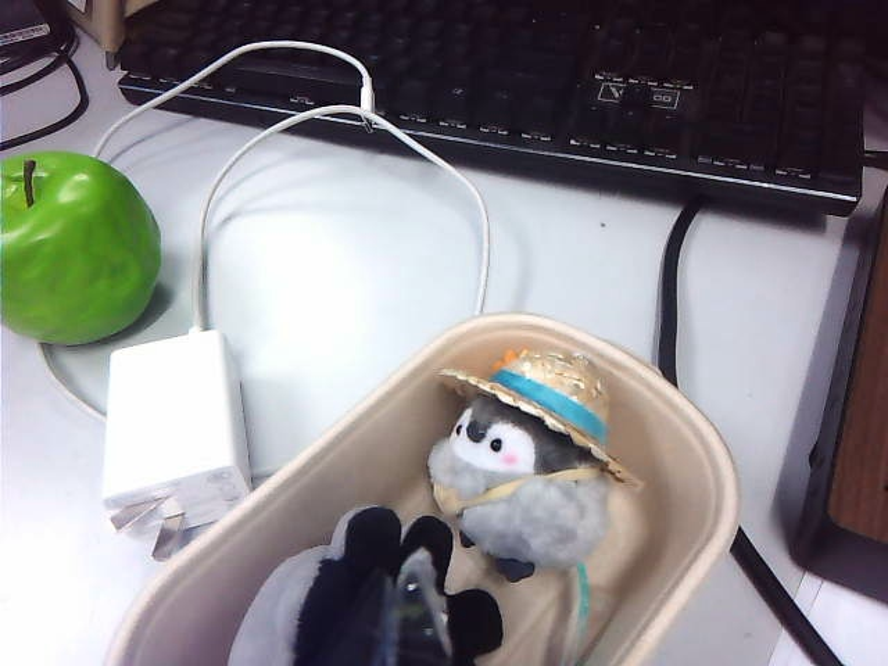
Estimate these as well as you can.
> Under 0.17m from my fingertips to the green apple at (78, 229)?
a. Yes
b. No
b
